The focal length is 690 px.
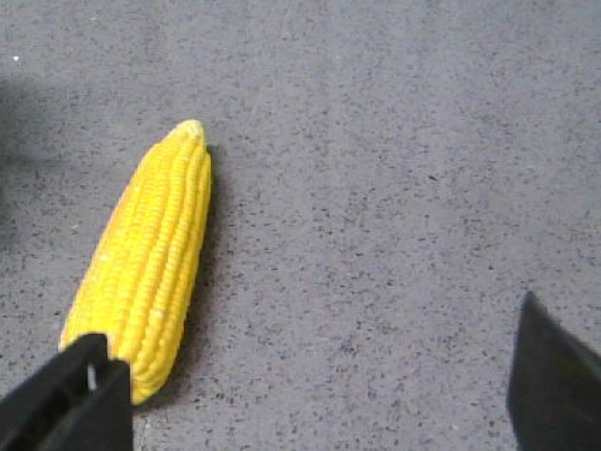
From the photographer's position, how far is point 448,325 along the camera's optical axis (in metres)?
0.349

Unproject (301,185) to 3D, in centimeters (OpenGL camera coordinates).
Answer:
(0.1, 2.4, -42.1)

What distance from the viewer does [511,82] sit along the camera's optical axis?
1.611 feet

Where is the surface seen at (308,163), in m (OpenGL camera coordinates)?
(0.005, 0.039, -0.436)

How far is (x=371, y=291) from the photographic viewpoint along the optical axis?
0.364 m

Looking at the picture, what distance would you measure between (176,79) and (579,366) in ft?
1.459

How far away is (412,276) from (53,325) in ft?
0.607

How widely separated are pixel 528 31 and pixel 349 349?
12.89 inches

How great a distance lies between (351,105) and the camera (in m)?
0.476

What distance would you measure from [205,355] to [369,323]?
8.2 centimetres

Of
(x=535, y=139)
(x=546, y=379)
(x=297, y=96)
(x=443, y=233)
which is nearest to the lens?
(x=546, y=379)

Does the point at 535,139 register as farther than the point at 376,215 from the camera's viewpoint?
Yes

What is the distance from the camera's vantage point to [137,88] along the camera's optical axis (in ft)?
1.627

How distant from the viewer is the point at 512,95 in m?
0.480

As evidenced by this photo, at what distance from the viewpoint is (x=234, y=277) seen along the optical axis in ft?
1.225

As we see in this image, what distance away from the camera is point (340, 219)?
0.400m

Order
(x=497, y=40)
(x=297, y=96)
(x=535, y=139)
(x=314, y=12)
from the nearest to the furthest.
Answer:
(x=535, y=139) → (x=297, y=96) → (x=497, y=40) → (x=314, y=12)

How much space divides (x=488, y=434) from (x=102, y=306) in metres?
0.176

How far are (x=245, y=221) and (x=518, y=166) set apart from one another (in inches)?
6.78

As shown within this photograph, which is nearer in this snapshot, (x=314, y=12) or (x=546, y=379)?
(x=546, y=379)

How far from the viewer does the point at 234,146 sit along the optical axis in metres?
0.449

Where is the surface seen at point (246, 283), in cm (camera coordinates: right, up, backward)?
(-2.8, -3.1, -37.0)

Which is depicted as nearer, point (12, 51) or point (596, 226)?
point (596, 226)
